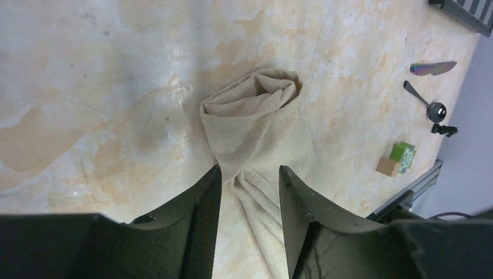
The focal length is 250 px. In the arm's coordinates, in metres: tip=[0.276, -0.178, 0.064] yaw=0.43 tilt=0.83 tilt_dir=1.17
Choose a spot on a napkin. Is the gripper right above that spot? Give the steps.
Napkin: pixel (256, 128)
Going straight down, the gripper lands at: (219, 154)
Error right in the image ≈ 0.020 m
Error up in the image ≈ 0.019 m
Image right, in the arm's axes = (cos(yaw), sin(yaw)) = (cos(0.43), sin(0.43)) = (0.909, 0.417)
Image up, in the arm's axes = (-sin(yaw), cos(yaw)) = (-0.417, 0.909)
Move = error right × image right + error up × image up = 0.020 × (0.909, 0.417) + 0.019 × (-0.417, 0.909) = (0.010, 0.026) m
Goal = tip + move = (0.276, -0.178) + (0.010, 0.026) = (0.286, -0.152) m
Distance to move = √(0.010² + 0.026²) = 0.028 m
Lined up (within 0.02 m)? 0.028 ≥ 0.02, so no
